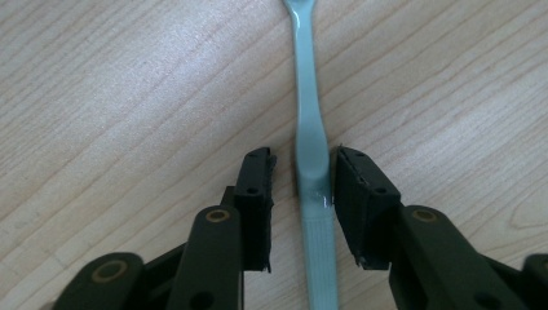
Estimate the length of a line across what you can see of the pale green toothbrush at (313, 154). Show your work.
Real size: about 1.2 cm
Edges: (294, 156), (328, 153)
Size in pixels = sqrt((328 - 294)^2 + (156 - 153)^2) = 34 px
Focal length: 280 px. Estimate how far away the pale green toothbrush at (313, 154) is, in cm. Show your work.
Distance = focal length * real size / size in pixels = 280 * 1.2 / 34 = 9.9 cm
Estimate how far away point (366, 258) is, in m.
0.075
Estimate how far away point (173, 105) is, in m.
0.100
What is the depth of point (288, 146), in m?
0.106
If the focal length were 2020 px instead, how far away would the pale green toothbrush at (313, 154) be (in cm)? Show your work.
Distance = focal length * real size / size in pixels = 2020 * 1.2 / 34 = 71.3 cm
